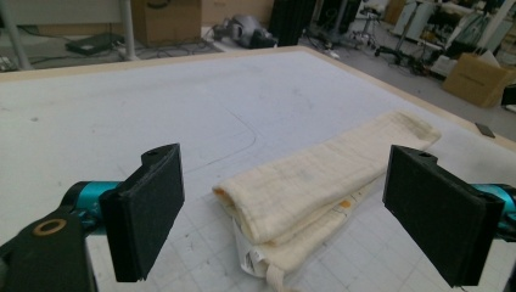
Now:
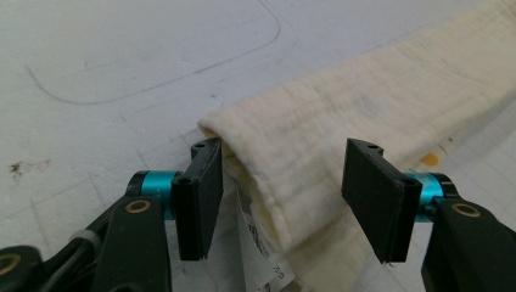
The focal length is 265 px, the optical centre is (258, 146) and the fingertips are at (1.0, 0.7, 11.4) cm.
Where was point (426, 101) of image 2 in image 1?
[338, 171]
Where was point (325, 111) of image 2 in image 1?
[280, 178]
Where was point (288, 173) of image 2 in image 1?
[259, 206]
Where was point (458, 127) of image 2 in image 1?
[356, 184]
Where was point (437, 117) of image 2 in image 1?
[343, 179]
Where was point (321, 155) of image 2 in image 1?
[278, 199]
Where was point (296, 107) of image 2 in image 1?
[263, 177]
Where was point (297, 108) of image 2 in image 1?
[264, 177]
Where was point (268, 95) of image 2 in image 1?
[248, 172]
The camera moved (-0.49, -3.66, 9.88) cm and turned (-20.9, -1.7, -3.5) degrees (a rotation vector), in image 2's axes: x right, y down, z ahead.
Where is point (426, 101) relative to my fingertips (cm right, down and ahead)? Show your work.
In image 1: (338, 171)
Lens distortion: small
Corrected for the turn = (338, 171) rotated by (20.9, 1.7, 3.5) degrees = (351, 78)
Shift in x = 351 - 426 = -75 px
Pixels from centre = 351 - 258 = 93 px
Depth = (focal length * move right - pixels from centre * move ahead) / shift = (265 * (-0.49) - 93 * 9.88) / (-75) = (-129.85 - 918.84) / (-75) = -1048.69 / (-75) = 14.0 cm
Right of the camera = (x - centre x) * depth / focal length = (426 - 258) * 14.0 / 265 = 8.9 cm
Down from the camera = (y - centre y) * depth / focal length = (101 - 146) * 14.0 / 265 = -2.4 cm
Offset = (right, down, depth) - fingertips = (8.9, -2.4, 14.0) - (1.0, 0.7, 11.4) = (7.9, -3.1, 2.6) cm
Would closing now pinch that exact spot? no
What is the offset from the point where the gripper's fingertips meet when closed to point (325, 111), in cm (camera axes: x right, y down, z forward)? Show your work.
In image 1: (280, 178)
Lens distortion: small
Corrected for the turn = (280, 178) rotated by (20.9, 1.7, 3.5) degrees = (290, 81)
Shift in x = 290 - 325 = -35 px
Pixels from centre = 290 - 258 = 32 px
Depth = (focal length * move right - pixels from centre * move ahead) / shift = (265 * (-0.49) - 32 * 9.88) / (-35) = (-129.85 - 316.16) / (-35) = -446.01 / (-35) = 12.7 cm
Right of the camera = (x - centre x) * depth / focal length = (325 - 258) * 12.7 / 265 = 3.2 cm
Down from the camera = (y - centre y) * depth / focal length = (111 - 146) * 12.7 / 265 = -1.7 cm
Offset = (right, down, depth) - fingertips = (3.2, -1.7, 12.7) - (1.0, 0.7, 11.4) = (2.2, -2.4, 1.3) cm
Would closing now pinch that exact spot? no
